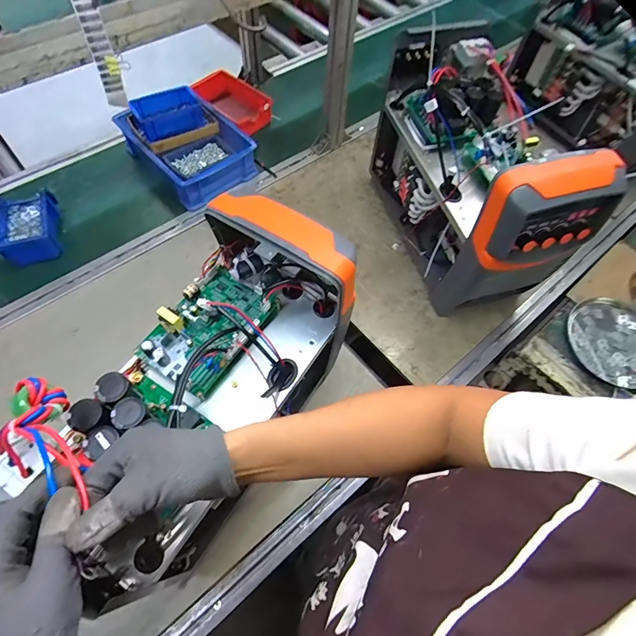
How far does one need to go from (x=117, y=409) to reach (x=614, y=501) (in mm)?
418

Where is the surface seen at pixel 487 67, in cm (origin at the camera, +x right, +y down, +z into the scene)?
(33.1, -48.7, 77.4)

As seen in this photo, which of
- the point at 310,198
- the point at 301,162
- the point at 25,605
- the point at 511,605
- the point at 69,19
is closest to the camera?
the point at 511,605

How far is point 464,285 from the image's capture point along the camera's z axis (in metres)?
0.753

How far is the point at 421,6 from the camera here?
5.225 feet

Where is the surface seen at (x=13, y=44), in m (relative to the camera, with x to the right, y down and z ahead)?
(-0.399, -0.357, 0.529)

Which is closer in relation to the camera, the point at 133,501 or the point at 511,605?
the point at 511,605

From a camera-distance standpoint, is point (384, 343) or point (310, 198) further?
point (310, 198)

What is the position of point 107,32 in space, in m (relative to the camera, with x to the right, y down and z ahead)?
(-0.302, -0.410, 0.580)

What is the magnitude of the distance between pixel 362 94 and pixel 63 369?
1.178m

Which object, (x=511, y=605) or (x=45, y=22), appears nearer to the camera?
(x=511, y=605)

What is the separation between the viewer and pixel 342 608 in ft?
0.953

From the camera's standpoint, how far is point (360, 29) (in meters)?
1.514

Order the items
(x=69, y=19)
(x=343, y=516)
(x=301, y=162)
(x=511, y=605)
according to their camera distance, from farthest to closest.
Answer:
(x=301, y=162) → (x=69, y=19) → (x=343, y=516) → (x=511, y=605)

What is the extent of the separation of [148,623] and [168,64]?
1.476 metres

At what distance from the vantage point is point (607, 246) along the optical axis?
3.966ft

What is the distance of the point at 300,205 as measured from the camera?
3.012ft

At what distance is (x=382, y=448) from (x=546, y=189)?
549 mm

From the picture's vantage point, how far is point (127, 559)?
1.321 feet

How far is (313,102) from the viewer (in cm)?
118.2

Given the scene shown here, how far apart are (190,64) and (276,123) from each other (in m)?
0.421

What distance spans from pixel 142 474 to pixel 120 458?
0.028 meters

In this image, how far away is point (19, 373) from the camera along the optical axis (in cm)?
71.8
